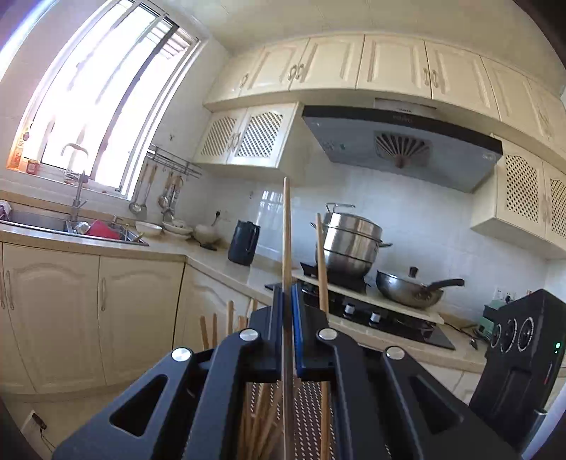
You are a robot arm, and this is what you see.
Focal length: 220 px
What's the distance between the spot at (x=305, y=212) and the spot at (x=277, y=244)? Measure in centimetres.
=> 28.2 cm.
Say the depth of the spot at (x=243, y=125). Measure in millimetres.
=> 1277 mm.
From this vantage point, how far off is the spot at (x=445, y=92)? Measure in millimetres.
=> 625 mm.
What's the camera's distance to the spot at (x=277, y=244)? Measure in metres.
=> 1.439 m.
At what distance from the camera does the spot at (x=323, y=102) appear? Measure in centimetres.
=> 102.4 cm.
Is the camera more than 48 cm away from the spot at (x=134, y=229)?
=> Yep.
